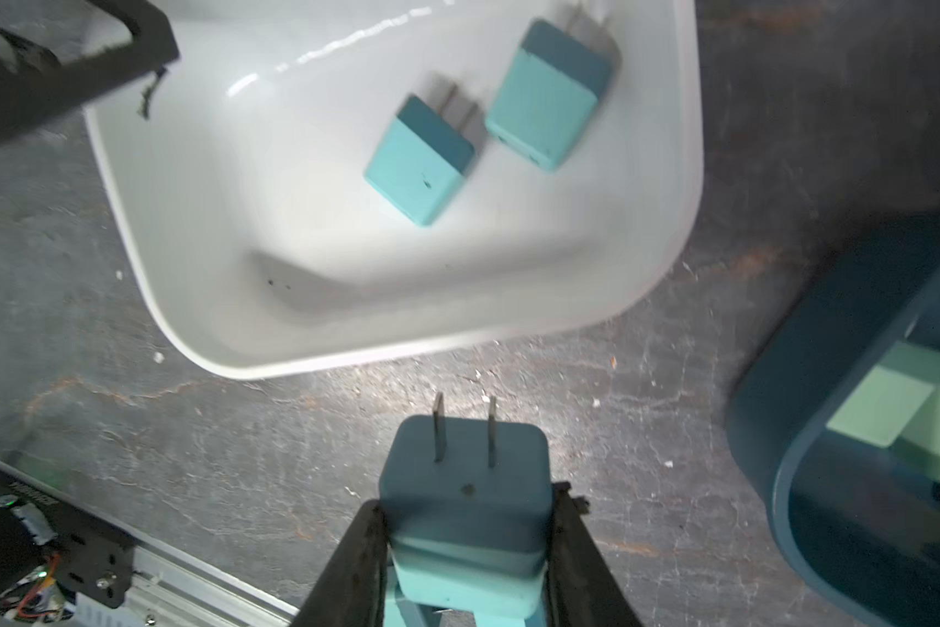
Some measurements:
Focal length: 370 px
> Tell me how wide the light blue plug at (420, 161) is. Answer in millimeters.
43 millimeters
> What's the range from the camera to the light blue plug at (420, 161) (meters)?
0.183 meters
